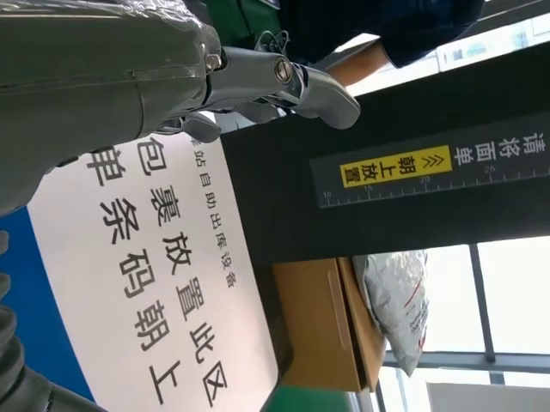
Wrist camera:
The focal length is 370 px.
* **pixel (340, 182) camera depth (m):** 0.362
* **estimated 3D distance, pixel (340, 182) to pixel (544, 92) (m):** 0.172
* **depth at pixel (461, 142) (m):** 0.313
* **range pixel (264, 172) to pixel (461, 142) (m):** 0.185
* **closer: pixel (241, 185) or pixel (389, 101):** pixel (389, 101)
